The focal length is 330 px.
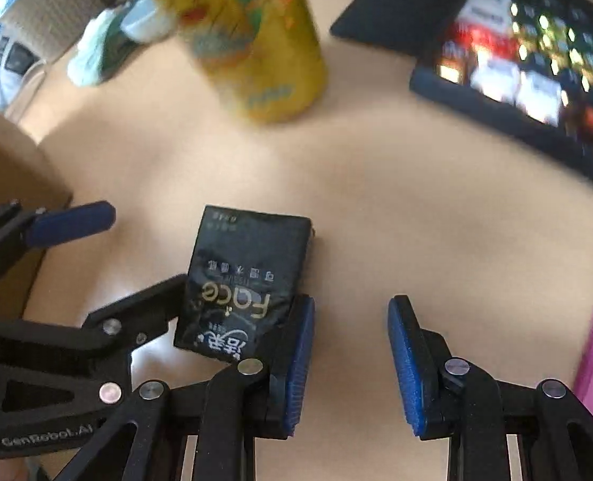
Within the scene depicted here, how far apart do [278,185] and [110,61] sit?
241mm

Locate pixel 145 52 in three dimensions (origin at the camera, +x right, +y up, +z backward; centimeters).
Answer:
(-14.2, 16.2, -23.7)

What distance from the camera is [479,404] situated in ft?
0.195

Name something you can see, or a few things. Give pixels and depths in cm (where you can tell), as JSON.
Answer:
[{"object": "tall yellow pineapple drink can", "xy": [219, 1]}, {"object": "lit keyboard", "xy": [586, 91]}, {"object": "black tissue pack", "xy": [246, 277], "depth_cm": 12.0}]

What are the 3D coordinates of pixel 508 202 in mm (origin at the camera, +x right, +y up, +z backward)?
(84, 15, -111)

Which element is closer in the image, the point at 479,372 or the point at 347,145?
the point at 479,372

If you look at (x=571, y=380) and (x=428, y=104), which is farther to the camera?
(x=428, y=104)

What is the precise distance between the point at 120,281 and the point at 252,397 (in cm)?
12.4

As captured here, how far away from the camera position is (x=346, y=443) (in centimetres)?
10.5

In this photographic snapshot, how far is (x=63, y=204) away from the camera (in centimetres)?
19.8

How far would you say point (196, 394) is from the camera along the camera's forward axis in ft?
0.254

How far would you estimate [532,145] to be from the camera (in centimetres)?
11.5

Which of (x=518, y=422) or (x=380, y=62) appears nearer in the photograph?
(x=518, y=422)

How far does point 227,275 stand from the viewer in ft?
0.401

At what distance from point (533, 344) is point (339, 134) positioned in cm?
12.2

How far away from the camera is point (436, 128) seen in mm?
131

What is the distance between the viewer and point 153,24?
215 mm

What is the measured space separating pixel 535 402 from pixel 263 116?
0.162 meters
